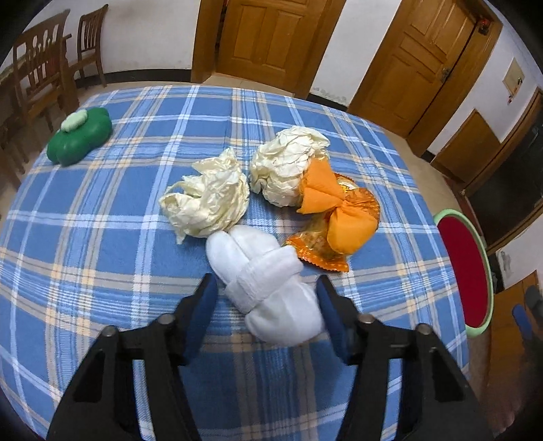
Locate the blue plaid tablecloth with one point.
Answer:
(85, 237)

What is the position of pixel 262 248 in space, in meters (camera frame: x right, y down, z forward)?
(-0.004, 0.013, 0.116)

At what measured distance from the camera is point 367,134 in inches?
11.99

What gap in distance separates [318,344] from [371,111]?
2.15 metres

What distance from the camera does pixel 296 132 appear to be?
14.3 cm

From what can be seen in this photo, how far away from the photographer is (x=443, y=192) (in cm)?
149.3

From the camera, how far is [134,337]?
61 mm

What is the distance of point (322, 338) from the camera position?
12.6 centimetres

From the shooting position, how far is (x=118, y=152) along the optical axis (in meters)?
0.17

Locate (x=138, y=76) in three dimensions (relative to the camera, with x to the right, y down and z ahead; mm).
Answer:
(-1193, -1361, 1263)

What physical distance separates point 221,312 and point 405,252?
184mm

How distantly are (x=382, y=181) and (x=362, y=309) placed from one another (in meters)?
0.17

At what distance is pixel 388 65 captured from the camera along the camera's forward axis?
1187mm

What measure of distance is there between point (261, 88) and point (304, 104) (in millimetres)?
1561

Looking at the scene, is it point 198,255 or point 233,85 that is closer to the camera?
point 198,255

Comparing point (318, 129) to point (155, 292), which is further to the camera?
point (318, 129)

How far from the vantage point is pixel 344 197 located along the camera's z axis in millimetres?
138
